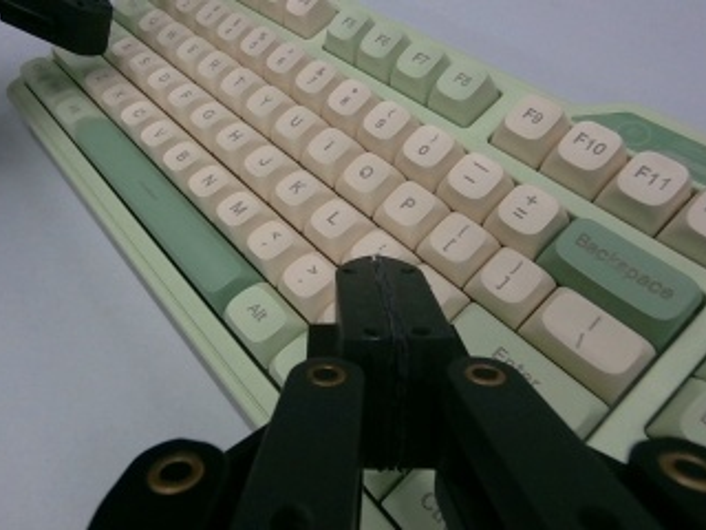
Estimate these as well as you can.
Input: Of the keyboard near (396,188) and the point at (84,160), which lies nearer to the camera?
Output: the keyboard near (396,188)
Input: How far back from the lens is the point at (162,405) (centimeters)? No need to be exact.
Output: 16cm
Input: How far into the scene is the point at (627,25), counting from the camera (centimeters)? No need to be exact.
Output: 22cm
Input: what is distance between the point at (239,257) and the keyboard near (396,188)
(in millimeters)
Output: 55mm
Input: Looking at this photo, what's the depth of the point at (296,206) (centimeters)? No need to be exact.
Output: 16cm
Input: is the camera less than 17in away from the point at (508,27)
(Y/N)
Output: Y
